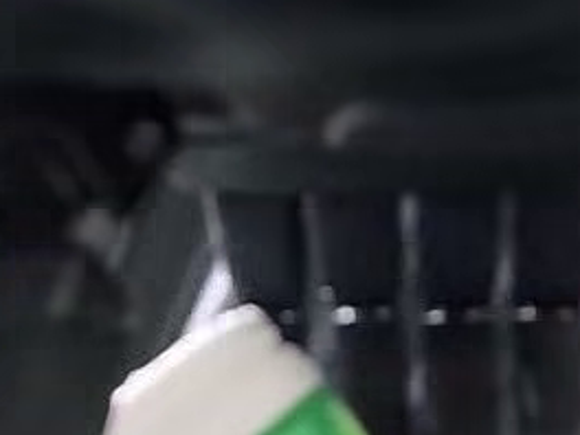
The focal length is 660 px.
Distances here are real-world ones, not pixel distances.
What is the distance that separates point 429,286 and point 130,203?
1.77 inches

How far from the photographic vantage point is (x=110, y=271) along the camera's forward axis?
66 millimetres

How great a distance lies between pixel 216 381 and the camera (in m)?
0.080

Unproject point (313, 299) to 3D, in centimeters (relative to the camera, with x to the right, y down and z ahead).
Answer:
(0.3, 1.3, 10.2)

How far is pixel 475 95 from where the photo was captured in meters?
0.061

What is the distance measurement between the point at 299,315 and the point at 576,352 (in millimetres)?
44

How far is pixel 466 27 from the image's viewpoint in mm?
56

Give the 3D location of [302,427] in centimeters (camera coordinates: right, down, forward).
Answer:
(0.1, 2.5, 7.8)

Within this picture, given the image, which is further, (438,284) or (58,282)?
(438,284)

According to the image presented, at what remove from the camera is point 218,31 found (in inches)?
2.35

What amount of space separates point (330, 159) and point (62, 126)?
0.025 metres

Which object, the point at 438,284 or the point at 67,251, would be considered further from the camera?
the point at 438,284

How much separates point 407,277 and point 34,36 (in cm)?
5.6

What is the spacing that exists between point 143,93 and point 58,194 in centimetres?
1.2

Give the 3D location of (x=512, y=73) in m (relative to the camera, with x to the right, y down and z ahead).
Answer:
(0.019, -0.013, 0.058)

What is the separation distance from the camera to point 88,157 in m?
0.069

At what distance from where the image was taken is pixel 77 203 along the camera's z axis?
6.8 centimetres

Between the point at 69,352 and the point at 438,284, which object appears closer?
the point at 69,352

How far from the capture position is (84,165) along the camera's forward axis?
2.70 inches

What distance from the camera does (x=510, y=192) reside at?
8.3cm
